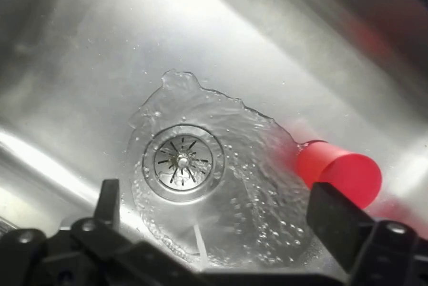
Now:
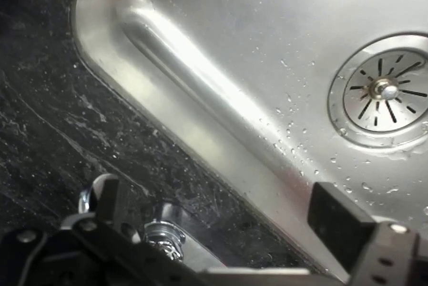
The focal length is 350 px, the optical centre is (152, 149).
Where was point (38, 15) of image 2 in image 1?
out of view
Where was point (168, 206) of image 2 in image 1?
hidden
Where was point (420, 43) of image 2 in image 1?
[188, 130]
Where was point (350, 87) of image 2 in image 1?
[157, 162]
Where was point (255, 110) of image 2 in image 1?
[94, 188]
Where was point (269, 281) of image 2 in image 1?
on the gripper
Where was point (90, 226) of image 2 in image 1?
on the gripper
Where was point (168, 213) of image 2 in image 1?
hidden
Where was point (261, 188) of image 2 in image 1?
hidden
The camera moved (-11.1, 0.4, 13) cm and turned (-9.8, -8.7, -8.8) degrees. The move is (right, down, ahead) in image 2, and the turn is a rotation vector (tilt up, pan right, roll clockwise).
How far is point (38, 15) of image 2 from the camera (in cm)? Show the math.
Same point in image 1: out of view, so can't triangulate
Depth by eye ~ 22.0 cm
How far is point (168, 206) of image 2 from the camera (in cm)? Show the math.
Same point in image 1: hidden, so can't triangulate
Depth by eye ~ 26.4 cm
